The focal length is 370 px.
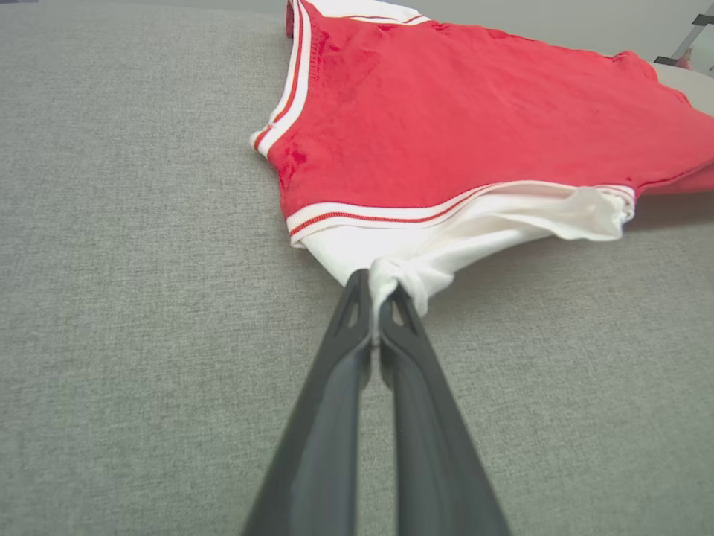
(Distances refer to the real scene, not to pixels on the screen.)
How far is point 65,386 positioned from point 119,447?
3.3 cm

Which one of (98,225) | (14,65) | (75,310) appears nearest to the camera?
(75,310)

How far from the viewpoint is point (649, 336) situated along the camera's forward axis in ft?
0.655

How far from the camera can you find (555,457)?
162 mm

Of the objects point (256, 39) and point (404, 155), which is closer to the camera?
point (404, 155)

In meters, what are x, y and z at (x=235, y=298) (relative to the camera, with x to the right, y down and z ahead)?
(-0.056, 0.014, 0.168)

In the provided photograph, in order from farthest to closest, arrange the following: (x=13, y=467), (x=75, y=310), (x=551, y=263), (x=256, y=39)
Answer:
(x=256, y=39) → (x=551, y=263) → (x=75, y=310) → (x=13, y=467)

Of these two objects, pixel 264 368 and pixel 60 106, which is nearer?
pixel 264 368

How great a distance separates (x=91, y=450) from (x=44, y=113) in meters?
0.201

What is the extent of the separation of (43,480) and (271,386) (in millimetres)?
85

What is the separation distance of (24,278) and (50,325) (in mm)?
28

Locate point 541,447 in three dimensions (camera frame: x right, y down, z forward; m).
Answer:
(0.083, 0.081, 0.163)

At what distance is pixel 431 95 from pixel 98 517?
0.307 metres

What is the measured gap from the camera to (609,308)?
0.665 feet

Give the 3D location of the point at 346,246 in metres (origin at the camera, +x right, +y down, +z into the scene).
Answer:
(-0.005, -0.010, 0.172)

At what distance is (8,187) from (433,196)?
22.7 cm

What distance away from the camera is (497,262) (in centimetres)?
20.4

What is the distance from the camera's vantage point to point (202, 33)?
29.2cm

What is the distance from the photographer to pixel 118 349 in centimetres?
15.0

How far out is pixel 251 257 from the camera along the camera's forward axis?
7.08 inches

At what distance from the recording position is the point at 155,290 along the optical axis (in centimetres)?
16.4

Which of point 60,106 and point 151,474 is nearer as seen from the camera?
point 151,474

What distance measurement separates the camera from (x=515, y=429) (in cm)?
16.4
